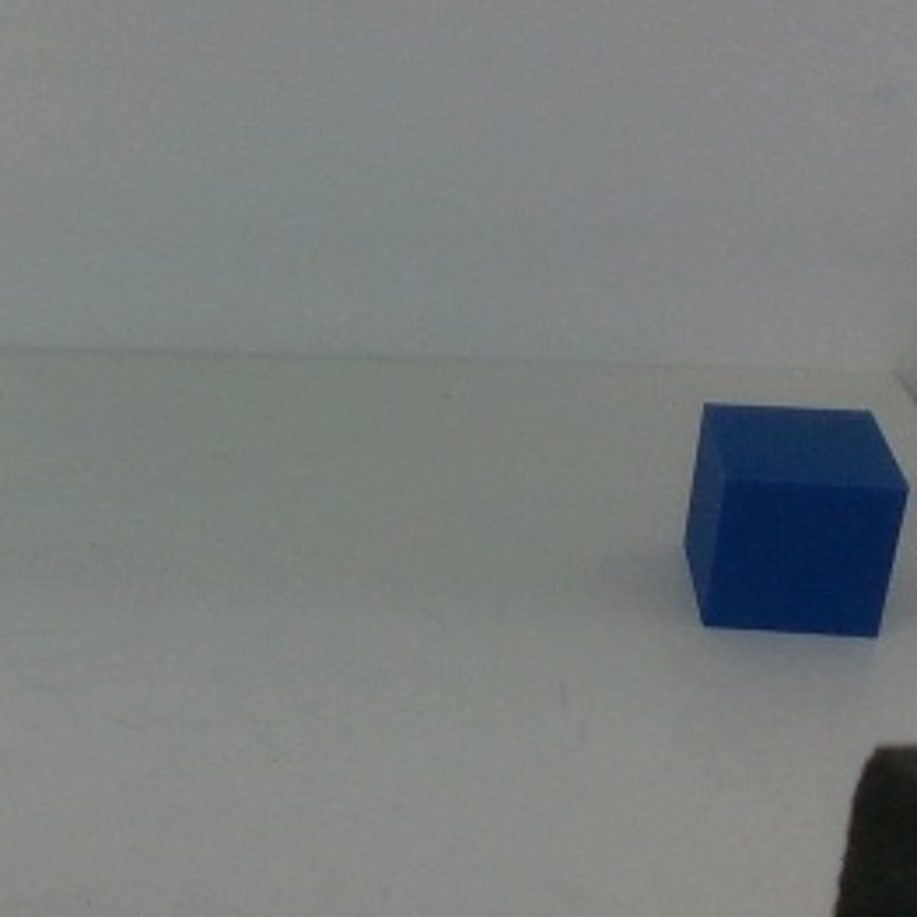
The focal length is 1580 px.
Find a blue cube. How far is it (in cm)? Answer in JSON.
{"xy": [799, 477], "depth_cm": 45.2}
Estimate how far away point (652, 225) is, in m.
0.628
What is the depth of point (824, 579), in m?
0.465
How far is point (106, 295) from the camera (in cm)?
65.4
